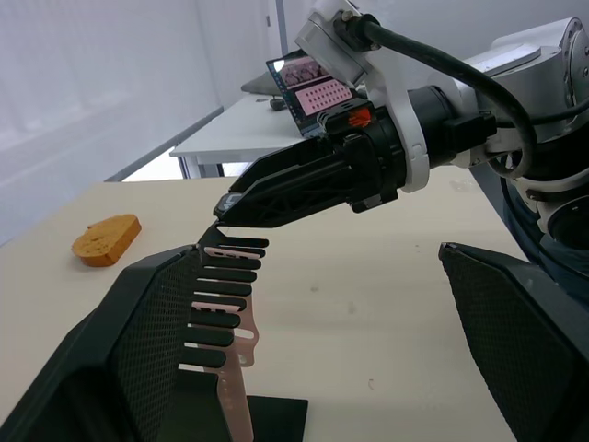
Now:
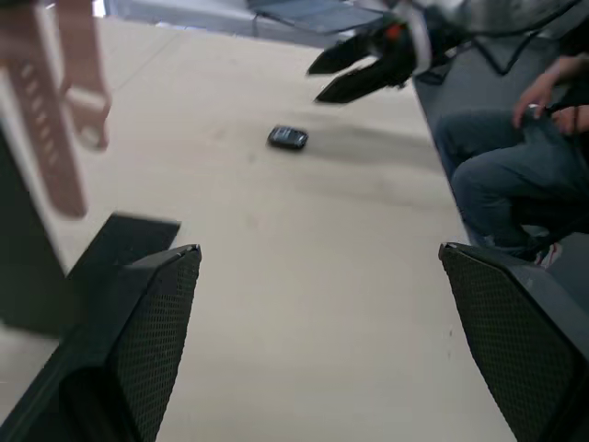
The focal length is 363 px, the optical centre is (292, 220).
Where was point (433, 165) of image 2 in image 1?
hidden
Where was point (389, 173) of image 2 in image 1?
hidden
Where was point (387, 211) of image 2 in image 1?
hidden
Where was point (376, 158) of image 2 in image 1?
hidden
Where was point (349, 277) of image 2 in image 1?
out of view
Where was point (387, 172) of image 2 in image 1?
hidden
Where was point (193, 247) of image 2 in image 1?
on the gripper
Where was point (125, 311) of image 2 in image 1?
on the gripper
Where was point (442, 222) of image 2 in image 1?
hidden
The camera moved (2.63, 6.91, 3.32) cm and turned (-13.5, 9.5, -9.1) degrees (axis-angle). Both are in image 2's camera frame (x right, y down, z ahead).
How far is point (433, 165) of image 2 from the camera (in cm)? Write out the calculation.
Same point in image 1: hidden, so can't triangulate
Depth by eye ≈ 38.5 cm
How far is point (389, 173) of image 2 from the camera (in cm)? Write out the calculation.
Same point in image 1: hidden, so can't triangulate
Depth by eye ≈ 36.4 cm
